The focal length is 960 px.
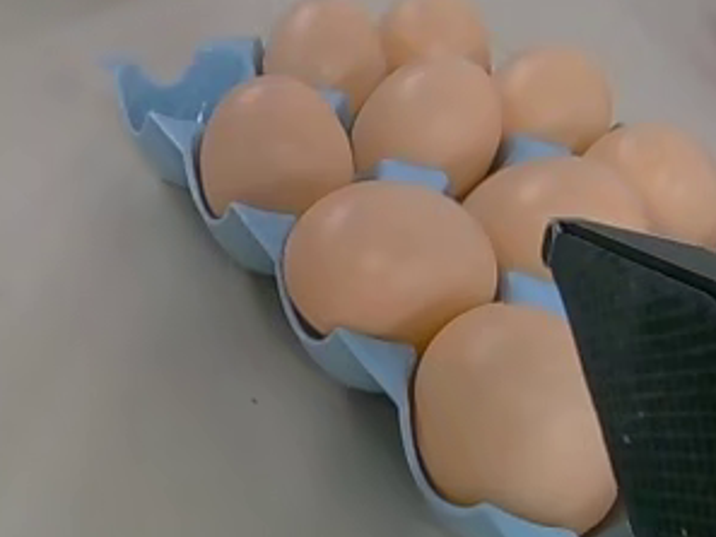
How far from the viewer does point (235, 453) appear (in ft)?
0.71

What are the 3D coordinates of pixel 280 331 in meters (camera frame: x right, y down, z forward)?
(-0.020, 0.016, 0.254)

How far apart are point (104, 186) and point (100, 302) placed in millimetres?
51

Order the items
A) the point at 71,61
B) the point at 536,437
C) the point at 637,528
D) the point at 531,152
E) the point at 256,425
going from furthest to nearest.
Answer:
the point at 71,61
the point at 531,152
the point at 256,425
the point at 536,437
the point at 637,528

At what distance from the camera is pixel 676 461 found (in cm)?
8.7

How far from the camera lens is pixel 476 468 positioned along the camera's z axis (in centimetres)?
19.2

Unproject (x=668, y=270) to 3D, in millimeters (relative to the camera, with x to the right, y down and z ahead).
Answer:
(26, 0, 88)

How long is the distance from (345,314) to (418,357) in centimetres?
1.8

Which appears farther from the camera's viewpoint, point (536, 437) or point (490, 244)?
point (490, 244)

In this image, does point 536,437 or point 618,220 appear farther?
point 618,220

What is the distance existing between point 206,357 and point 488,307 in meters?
0.07

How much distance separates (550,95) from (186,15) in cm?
16.1

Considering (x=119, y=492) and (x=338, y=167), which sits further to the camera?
(x=338, y=167)

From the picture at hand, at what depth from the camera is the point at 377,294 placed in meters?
0.21

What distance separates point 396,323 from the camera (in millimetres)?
211

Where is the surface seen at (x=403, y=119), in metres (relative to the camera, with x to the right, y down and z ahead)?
(0.013, -0.042, 0.273)

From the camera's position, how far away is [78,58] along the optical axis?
0.34 meters

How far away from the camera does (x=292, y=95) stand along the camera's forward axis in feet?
0.83

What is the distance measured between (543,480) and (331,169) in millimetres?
97

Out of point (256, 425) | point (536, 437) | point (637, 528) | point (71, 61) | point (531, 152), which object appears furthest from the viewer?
point (71, 61)

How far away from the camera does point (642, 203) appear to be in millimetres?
267

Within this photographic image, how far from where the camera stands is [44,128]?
0.973 ft

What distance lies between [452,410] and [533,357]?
0.02m
